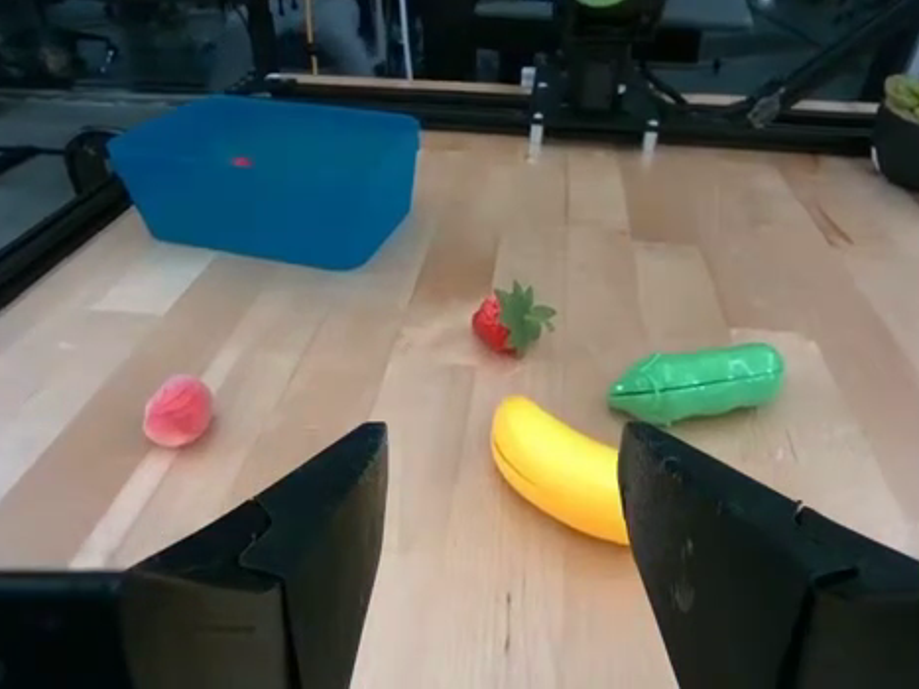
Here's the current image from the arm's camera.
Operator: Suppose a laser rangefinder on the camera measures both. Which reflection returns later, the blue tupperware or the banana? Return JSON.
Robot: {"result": "the blue tupperware"}
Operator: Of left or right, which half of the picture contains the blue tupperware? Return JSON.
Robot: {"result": "left"}
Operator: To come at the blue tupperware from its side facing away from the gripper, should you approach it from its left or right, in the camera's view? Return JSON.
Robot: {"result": "left"}
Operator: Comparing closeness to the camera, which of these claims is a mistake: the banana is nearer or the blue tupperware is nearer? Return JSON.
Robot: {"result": "the blue tupperware is nearer"}
